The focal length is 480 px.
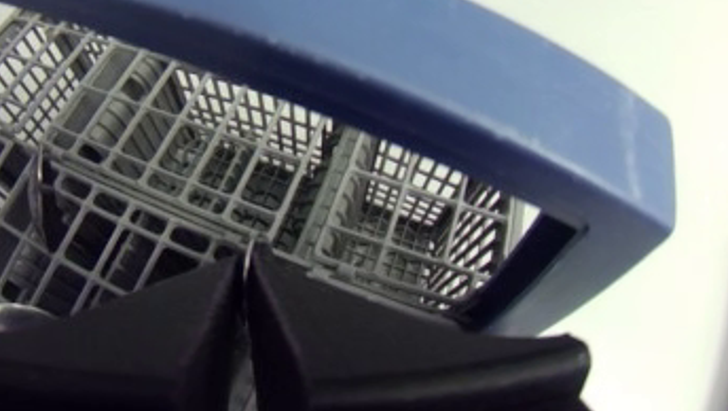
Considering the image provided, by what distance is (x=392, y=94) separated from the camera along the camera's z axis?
4.5 centimetres

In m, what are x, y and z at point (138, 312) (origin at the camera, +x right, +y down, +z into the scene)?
(-0.029, 0.015, 0.059)

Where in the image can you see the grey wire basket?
(142, 187)

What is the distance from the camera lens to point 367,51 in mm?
45

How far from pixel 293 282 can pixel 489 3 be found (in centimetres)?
33.2

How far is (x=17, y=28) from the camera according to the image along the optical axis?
15.9 centimetres

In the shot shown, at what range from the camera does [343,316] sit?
0.07 m

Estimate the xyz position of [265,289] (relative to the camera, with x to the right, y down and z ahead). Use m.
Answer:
(-0.016, 0.014, 0.080)

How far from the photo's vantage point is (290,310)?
2.69 inches

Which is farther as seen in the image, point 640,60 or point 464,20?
point 640,60

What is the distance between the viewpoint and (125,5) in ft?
0.14

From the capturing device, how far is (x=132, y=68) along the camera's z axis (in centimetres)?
16.5

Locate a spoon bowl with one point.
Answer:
[5,325]

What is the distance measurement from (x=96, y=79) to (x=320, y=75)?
0.506 ft

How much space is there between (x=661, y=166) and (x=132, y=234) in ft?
0.42

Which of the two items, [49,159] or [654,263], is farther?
[654,263]

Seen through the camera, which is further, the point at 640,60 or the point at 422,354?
the point at 640,60

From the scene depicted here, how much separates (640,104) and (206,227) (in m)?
0.11

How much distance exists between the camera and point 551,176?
0.156 ft
